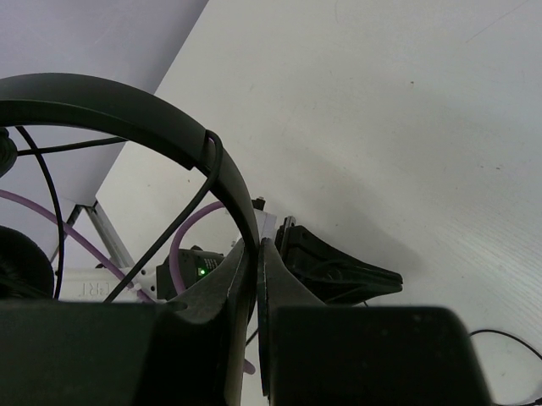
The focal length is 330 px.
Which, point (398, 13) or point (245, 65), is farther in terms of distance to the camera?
point (245, 65)

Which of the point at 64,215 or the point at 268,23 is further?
the point at 64,215

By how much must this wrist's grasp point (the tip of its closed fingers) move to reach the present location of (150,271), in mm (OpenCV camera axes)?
(-132, 56, 229)

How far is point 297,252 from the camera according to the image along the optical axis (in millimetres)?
316

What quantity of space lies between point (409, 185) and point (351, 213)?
80 mm

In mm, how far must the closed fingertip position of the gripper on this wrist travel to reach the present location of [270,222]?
147

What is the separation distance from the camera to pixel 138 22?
0.68m

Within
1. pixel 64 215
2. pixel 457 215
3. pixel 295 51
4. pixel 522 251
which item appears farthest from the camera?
pixel 64 215

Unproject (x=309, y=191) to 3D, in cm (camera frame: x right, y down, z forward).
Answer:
(5.6, -2.4, 48.3)

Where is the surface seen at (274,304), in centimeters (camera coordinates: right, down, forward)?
(0.1, 2.2, 7.6)

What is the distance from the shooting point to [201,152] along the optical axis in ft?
0.34

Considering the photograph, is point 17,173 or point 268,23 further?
point 17,173

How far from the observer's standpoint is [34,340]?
1.24 inches

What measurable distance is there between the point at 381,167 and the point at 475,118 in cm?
11.8

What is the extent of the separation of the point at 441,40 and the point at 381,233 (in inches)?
10.22

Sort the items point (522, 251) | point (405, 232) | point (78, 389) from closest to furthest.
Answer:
point (78, 389) < point (522, 251) < point (405, 232)

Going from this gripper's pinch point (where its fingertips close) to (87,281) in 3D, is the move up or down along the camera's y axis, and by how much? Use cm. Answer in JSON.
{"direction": "down", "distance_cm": 5.8}

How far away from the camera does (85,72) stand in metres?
0.67

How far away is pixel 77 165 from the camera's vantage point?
769 mm

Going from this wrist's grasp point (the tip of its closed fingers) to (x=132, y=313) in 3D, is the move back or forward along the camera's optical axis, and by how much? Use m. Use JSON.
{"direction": "back", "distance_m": 0.112}

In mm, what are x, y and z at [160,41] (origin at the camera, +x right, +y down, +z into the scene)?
(-245, -368, 727)

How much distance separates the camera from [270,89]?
0.56 m

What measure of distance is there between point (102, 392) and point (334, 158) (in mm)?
462

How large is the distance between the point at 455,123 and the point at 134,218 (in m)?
0.61

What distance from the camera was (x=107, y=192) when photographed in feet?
2.57

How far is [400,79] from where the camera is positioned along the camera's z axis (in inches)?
17.33

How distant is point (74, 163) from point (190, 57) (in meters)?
0.36
